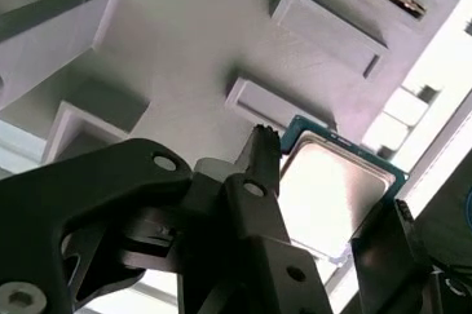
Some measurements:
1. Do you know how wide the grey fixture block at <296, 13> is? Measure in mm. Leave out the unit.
17
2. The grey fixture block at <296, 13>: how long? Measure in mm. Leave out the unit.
56
